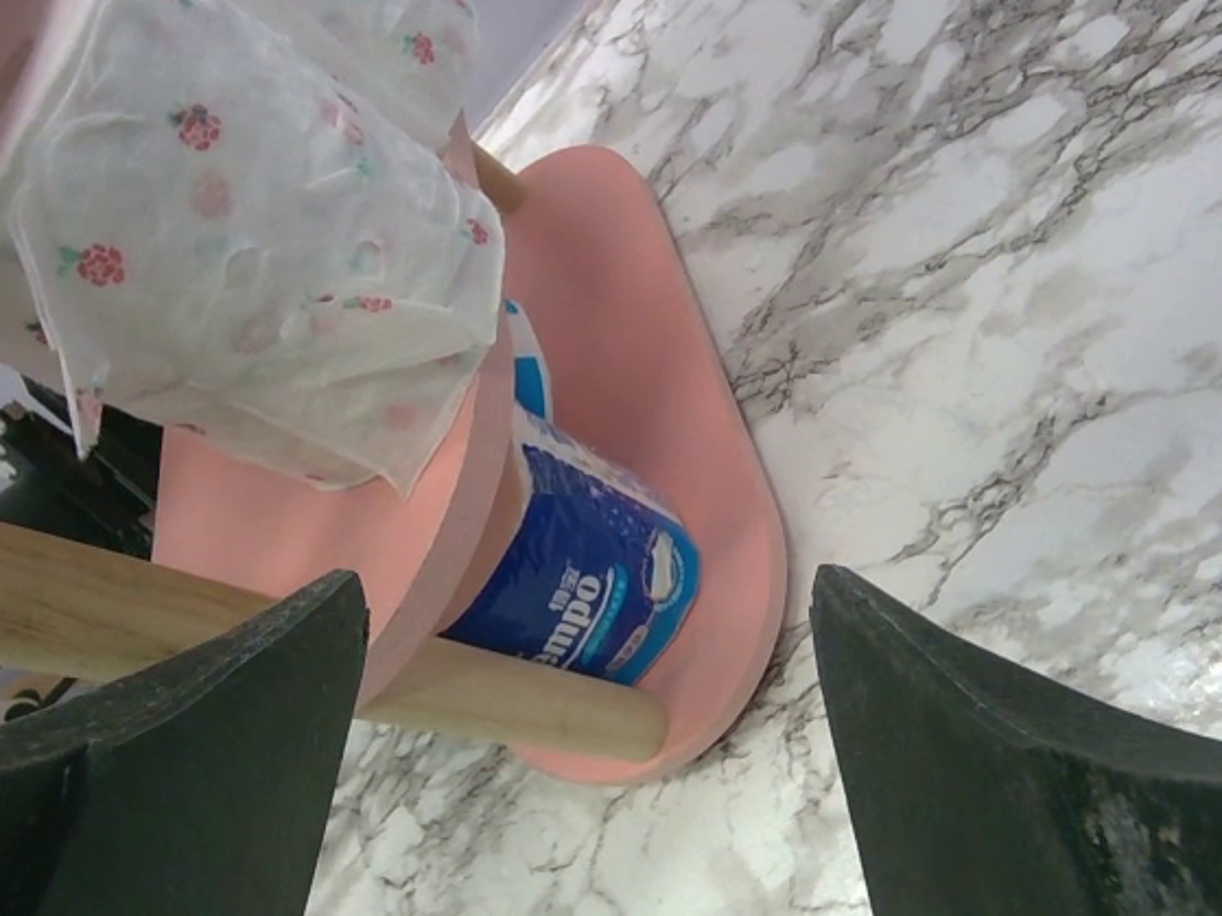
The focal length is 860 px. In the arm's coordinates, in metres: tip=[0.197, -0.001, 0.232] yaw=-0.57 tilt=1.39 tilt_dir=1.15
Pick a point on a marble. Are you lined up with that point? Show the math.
Marble: at (987, 195)
Where the gripper would land if lowered vertically: (995, 749)
Offset right in the picture: about 0.045 m
Offset up in the picture: about 0.233 m
Picture right, in the arm's axes = (cos(yaw), sin(yaw)) = (cos(-0.57), sin(-0.57)) = (0.842, -0.540)
Picture up, in the arm's axes = (-sin(yaw), cos(yaw)) = (0.540, 0.842)
Move = offset right * picture right + offset up * picture up = 0.045 * (0.842, -0.540) + 0.233 * (0.540, 0.842) = (0.164, 0.172) m
New position = tip + move = (0.197, -0.001) + (0.164, 0.172) = (0.361, 0.171) m
Length of the move = sqrt(0.164^2 + 0.172^2) = 0.238 m
Lined up (within 0.02 m)? 0.238 >= 0.02, so no
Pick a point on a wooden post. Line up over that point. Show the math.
Wooden post: at (9, 595)
Where the gripper would land if lowered vertically: (995, 749)
Offset right in the picture: about -0.116 m
Offset up in the picture: about 0.011 m
Picture right, in the arm's axes = (cos(yaw), sin(yaw)) = (cos(-0.57), sin(-0.57)) = (0.842, -0.540)
Picture up, in the arm's axes = (-sin(yaw), cos(yaw)) = (0.540, 0.842)
Move = offset right * picture right + offset up * picture up = -0.116 * (0.842, -0.540) + 0.011 * (0.540, 0.842) = (-0.092, 0.072) m
New position = tip + move = (0.197, -0.001) + (-0.092, 0.072) = (0.105, 0.071) m
Length of the move = sqrt((-0.092)^2 + 0.072^2) = 0.117 m
Lined up before the move (within 0.02 m)? 0.117 >= 0.02, so no
